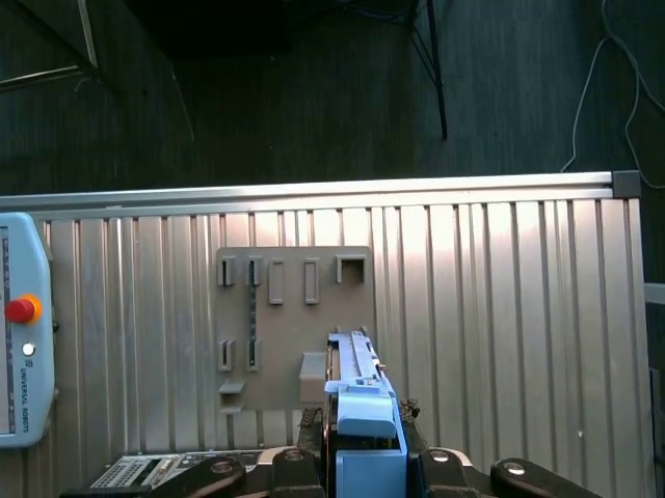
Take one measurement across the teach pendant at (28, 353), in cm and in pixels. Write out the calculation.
Real size ≈ 29.0 cm
Opposite edges: (28, 213), (28, 446)
Size in pixels = 446 - 213 = 233 px
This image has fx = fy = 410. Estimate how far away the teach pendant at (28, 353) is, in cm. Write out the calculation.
Distance from the camera = focal length · real size / size in pixels = 410 · 29.0 / 233 = 51.0 cm
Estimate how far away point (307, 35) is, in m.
1.37
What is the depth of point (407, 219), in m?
0.56
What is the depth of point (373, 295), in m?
0.55
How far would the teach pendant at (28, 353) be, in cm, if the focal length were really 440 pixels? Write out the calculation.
Distance from the camera = focal length · real size / size in pixels = 440 · 29.0 / 233 = 54.8 cm
